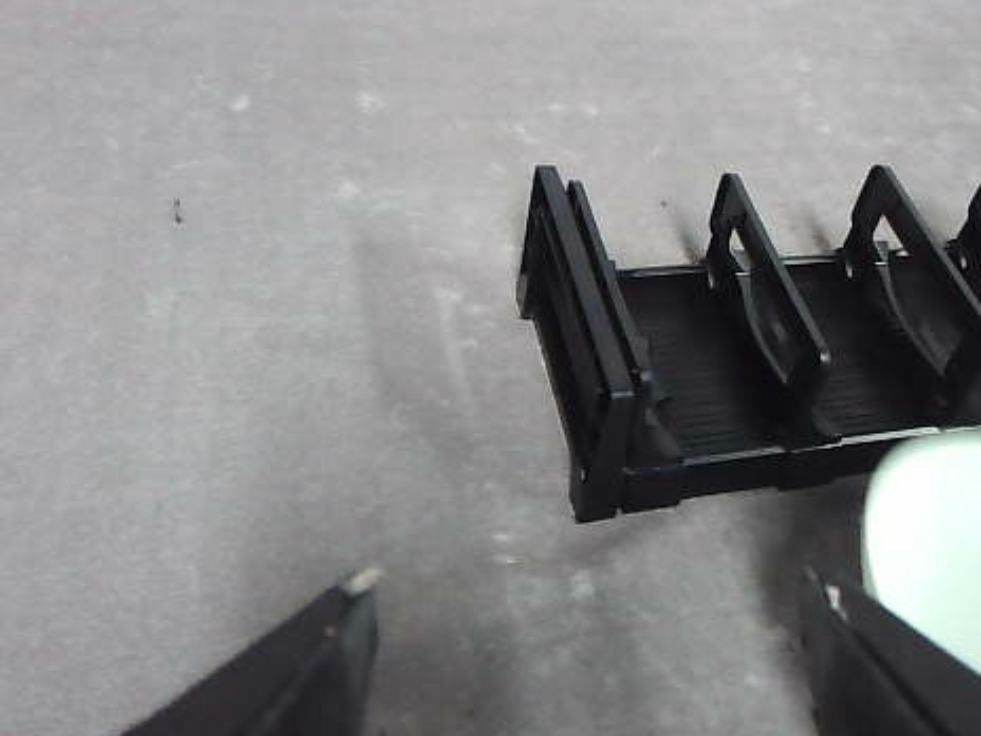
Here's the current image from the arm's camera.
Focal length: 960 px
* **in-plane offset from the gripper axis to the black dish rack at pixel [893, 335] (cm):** right: 13 / down: 7
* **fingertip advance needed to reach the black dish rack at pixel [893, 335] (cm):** 31
